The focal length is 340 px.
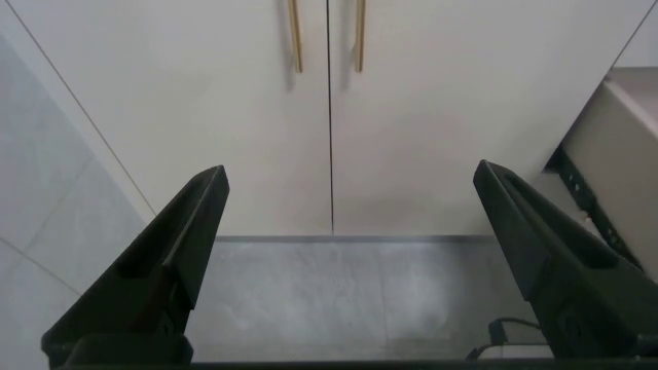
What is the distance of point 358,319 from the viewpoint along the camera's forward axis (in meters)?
0.77

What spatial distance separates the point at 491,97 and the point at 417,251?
485 millimetres

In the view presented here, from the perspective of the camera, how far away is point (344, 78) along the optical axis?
19.01 inches

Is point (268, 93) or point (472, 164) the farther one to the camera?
point (472, 164)

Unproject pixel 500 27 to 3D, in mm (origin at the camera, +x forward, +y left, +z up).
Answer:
(427, -223, 209)

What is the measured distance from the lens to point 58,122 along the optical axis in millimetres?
509

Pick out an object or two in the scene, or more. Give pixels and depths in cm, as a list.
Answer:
- grey floor [339, 298]: 79.9 cm
- cabinet doors [329, 113]: 53.1 cm

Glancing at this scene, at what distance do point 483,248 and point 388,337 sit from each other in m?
0.36

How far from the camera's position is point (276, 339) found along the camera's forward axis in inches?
28.98

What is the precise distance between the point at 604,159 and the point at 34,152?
0.85 m

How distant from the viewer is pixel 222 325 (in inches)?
29.75

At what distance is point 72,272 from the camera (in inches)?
21.18

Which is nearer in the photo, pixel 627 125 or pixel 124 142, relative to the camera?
pixel 627 125

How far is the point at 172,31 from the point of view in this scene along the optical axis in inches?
16.71

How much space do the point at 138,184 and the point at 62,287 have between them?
0.697ft

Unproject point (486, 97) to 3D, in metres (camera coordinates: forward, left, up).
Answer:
(0.510, -0.245, 0.141)

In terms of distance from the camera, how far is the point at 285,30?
1.401ft

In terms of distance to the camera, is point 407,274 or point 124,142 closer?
point 124,142
